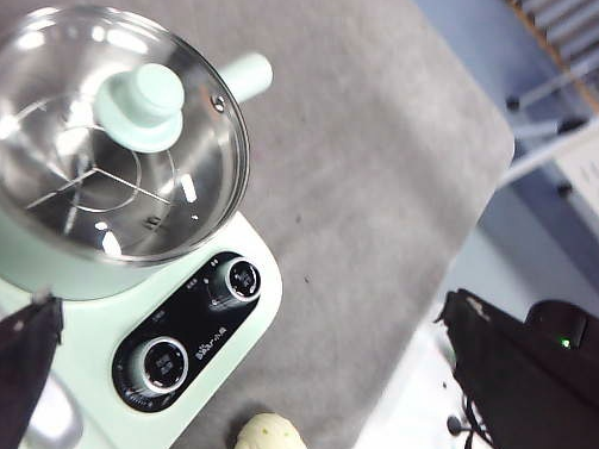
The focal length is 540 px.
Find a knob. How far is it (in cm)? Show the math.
Location: (157, 368)
Edge pixels: (129, 376), (187, 357)
Size in pixels = sqrt((187 - 129)^2 + (376 - 357)^2) = 61 px
Physical size ≈ 3.7 cm
Distance from the camera = focal length * physical size / size in pixels = 540 * 3.7 / 61 = 32.8 cm
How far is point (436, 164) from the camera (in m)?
0.709
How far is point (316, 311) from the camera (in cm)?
50.6
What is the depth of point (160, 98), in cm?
27.2
